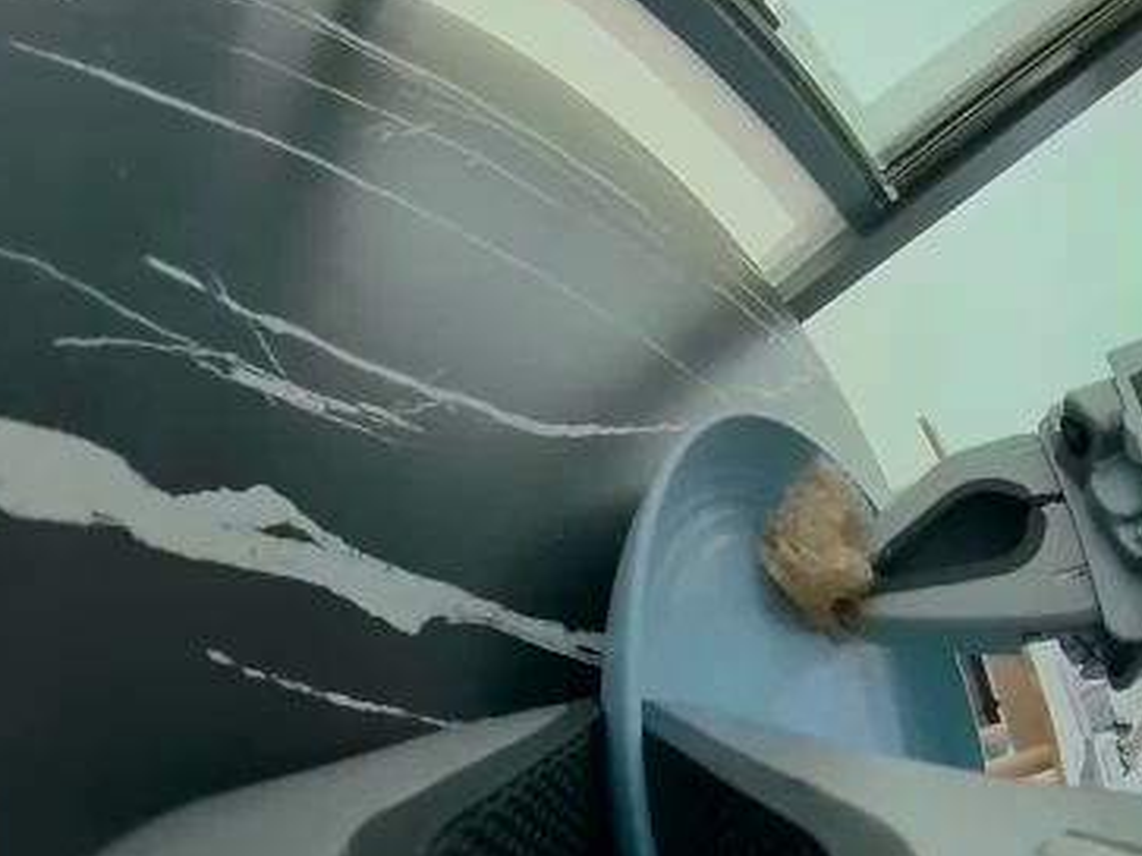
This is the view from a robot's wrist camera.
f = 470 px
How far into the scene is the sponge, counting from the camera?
The sponge sits about 18.0 cm away.

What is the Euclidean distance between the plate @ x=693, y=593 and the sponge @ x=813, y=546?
My estimate is 6.3 cm.

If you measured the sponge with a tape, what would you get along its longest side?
Maybe 6.8 cm.

